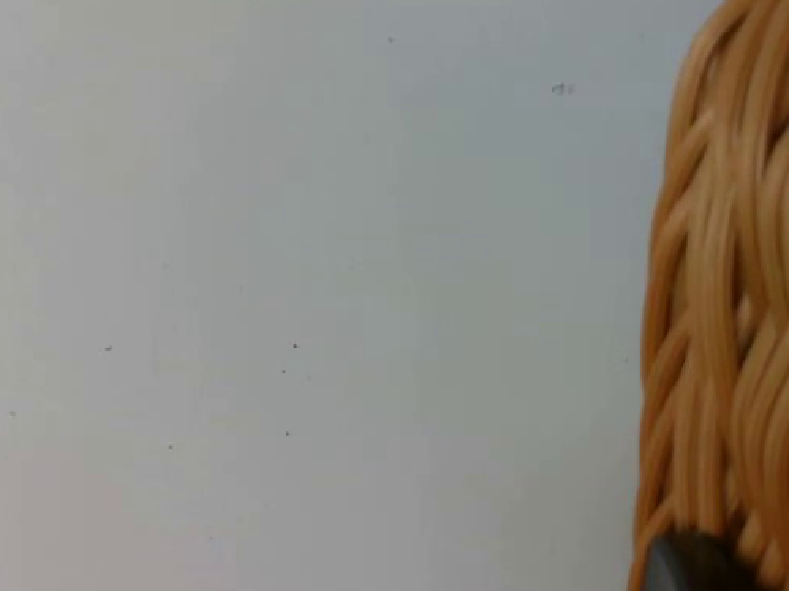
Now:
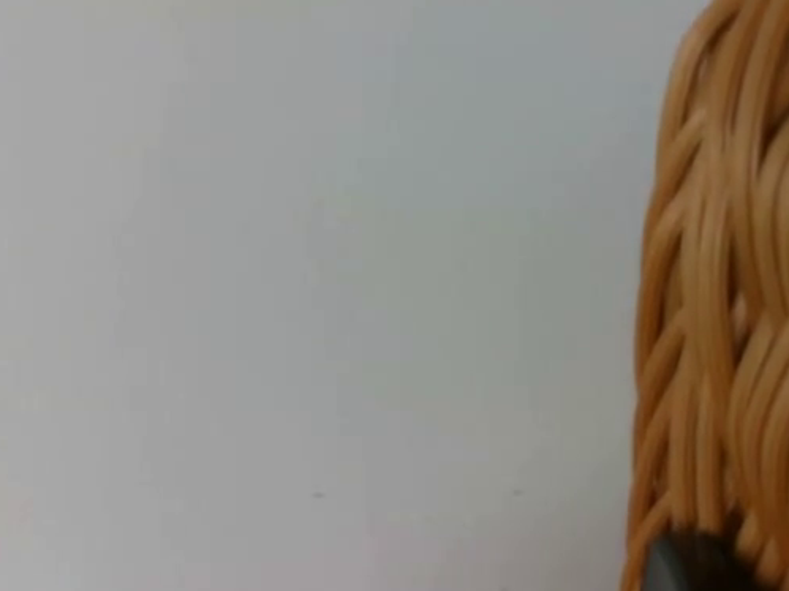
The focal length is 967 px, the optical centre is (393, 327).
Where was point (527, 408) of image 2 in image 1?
[306, 273]
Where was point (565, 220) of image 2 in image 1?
[324, 108]
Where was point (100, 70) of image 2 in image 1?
out of view
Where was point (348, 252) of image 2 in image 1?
[129, 137]
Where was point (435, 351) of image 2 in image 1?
[217, 223]
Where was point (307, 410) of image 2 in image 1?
[104, 276]
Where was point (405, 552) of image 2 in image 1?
[206, 400]
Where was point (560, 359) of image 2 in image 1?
[332, 229]
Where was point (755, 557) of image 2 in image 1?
on the gripper
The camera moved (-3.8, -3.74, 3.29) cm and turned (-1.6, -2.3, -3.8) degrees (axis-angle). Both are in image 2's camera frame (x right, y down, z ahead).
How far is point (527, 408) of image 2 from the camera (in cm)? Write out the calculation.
Same point in image 1: (306, 273)
Lens distortion: small
With the camera's turn undone = (306, 273) rotated by (1.6, 2.3, 3.8) degrees = (350, 242)
Shift in x = 350 − 527 = -177 px
Pixels from centre = 350 − 393 = -43 px
Depth = (focal length × move right − pixels from centre × move ahead) / shift = (967 × (-3.8) − (-43) × 3.29) / (-177) = (-3674.6 − (-141.47)) / (-177) = -3533.13 / (-177) = 20.0 cm
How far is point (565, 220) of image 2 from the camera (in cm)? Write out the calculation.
Same point in image 1: (324, 108)
Lens distortion: small
With the camera's turn undone = (324, 108) rotated by (1.6, 2.3, 3.8) degrees = (378, 77)
Shift in x = 378 − 565 = -187 px
Pixels from centre = 378 − 393 = -15 px
Depth = (focal length × move right − pixels from centre × move ahead) / shift = (967 × (-3.8) − (-15) × 3.29) / (-187) = (-3674.6 − (-49.35)) / (-187) = -3625.25 / (-187) = 19.4 cm
